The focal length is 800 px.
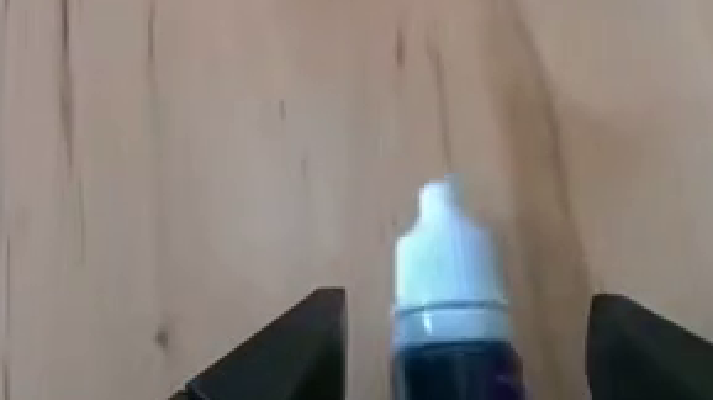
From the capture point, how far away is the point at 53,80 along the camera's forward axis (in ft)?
0.443

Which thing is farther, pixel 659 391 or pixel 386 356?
pixel 386 356

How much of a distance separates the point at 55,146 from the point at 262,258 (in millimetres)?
38

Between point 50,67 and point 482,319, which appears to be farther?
point 50,67

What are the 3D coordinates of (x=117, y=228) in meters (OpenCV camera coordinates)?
(-0.037, 0.004, 0.127)

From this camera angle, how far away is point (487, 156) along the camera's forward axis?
135mm

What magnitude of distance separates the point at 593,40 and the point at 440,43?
28 millimetres

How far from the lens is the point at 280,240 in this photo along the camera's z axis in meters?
0.128

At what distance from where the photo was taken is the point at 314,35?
0.460ft

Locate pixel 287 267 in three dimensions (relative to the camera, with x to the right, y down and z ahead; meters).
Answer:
(-0.011, 0.011, 0.126)

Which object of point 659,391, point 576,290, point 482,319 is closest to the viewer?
point 659,391

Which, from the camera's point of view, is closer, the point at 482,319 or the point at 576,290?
the point at 482,319

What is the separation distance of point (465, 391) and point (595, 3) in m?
0.081

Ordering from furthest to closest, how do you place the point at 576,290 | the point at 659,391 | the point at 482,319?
the point at 576,290, the point at 482,319, the point at 659,391

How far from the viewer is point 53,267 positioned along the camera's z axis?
12.5cm

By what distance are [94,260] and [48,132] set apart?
0.023 m

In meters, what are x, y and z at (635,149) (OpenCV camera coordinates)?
(0.049, -0.009, 0.137)

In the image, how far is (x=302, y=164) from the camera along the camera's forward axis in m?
0.132

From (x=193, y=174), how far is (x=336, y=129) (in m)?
0.024

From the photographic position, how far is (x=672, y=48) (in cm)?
14.4

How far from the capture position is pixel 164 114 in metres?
0.134

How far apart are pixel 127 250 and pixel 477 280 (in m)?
0.055

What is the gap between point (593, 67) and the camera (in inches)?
5.57
